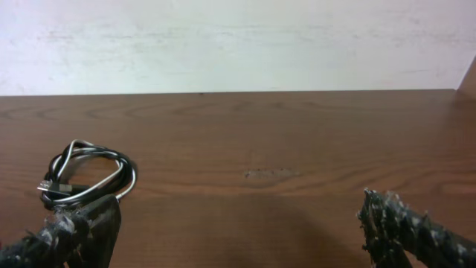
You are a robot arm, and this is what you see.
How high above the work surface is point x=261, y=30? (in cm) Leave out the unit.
14.4
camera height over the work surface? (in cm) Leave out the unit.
24.3
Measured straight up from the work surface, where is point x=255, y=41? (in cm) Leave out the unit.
12.0
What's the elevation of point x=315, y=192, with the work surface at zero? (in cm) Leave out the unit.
0.0
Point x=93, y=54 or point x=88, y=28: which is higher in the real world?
point x=88, y=28
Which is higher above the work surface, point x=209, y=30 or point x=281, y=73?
point x=209, y=30
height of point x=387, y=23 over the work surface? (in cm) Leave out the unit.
15.4
